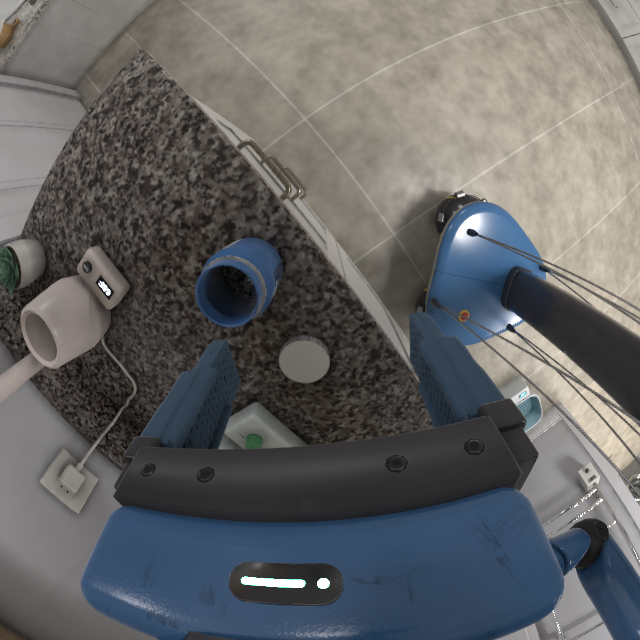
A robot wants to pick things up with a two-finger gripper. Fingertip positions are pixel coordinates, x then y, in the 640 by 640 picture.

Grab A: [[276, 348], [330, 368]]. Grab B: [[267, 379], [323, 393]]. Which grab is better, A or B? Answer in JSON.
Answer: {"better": "A", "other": "misses"}

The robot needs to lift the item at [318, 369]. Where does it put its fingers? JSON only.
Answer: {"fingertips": [[272, 354], [335, 361]]}

